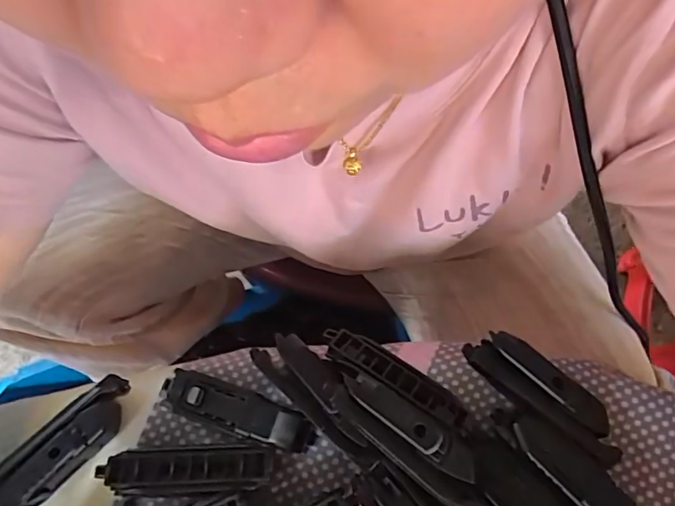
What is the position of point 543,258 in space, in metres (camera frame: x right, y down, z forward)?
(0.154, 0.004, 0.393)

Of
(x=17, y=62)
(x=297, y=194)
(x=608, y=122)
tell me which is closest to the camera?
(x=608, y=122)

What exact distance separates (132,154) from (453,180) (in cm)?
16.6

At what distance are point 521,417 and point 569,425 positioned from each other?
0.020 meters

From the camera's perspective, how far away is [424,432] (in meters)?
0.220

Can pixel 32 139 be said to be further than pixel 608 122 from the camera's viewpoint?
Yes

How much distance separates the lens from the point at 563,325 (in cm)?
34.1

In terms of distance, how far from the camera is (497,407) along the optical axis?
0.262m

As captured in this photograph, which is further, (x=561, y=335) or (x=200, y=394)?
(x=561, y=335)

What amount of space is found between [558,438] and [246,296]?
57.2 centimetres

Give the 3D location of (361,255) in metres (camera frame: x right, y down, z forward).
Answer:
(0.015, 0.001, 0.341)

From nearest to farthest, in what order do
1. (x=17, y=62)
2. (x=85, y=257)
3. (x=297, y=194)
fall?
1. (x=17, y=62)
2. (x=297, y=194)
3. (x=85, y=257)

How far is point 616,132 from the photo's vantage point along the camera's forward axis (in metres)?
0.202

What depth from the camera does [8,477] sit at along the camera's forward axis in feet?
0.793

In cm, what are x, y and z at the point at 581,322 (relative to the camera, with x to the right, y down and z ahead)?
(15.8, 4.5, 34.1)

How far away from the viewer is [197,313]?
643mm

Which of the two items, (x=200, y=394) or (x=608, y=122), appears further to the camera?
(x=200, y=394)

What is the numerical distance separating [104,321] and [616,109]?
0.386m

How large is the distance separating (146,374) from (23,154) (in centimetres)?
12.5

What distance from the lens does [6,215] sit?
0.261m

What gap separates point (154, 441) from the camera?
26.2cm

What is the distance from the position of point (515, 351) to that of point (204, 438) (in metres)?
0.158

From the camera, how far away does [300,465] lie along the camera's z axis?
10.05 inches
